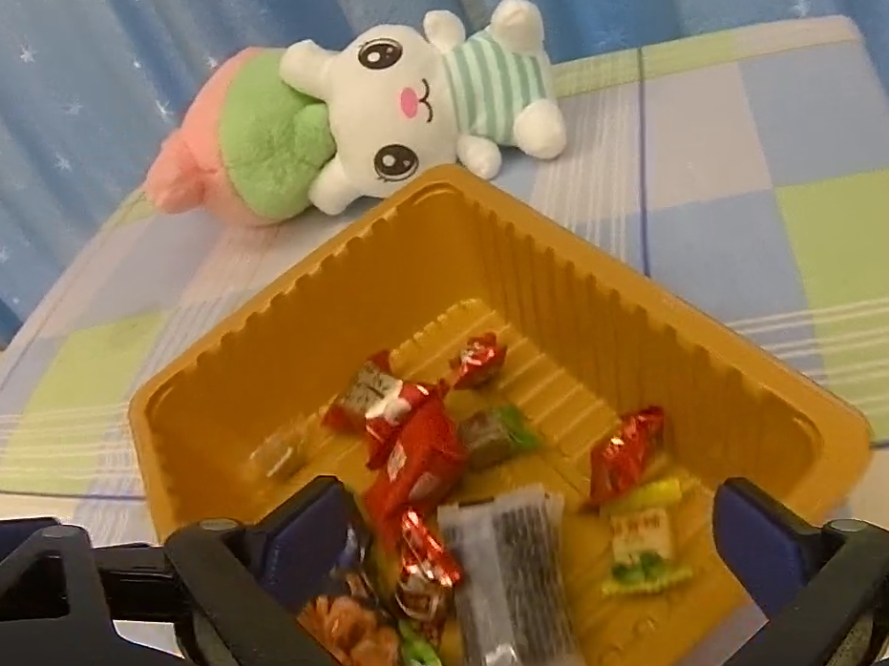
- the small red candy at (628, 455) z-depth: 263 millimeters
- the small red candy at (628, 455) width estimate: 23 millimeters
- camera proximity the white bunny plush vs the yellow-green candy at (643, 541): The yellow-green candy
- the small red candy at (628, 455) measured length: 41 millimeters
- camera-to-golden plastic tray distance: 279 millimeters
- greater camera distance (the dark striped packet, the red wafer pack): The red wafer pack
